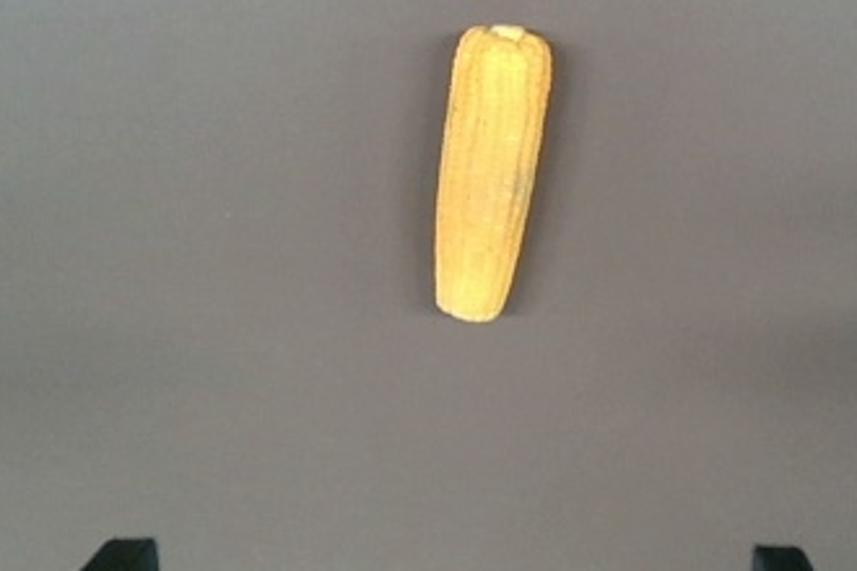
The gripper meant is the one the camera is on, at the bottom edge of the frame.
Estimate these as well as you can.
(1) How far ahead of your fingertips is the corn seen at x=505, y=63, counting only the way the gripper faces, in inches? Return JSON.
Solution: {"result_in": 13.5}
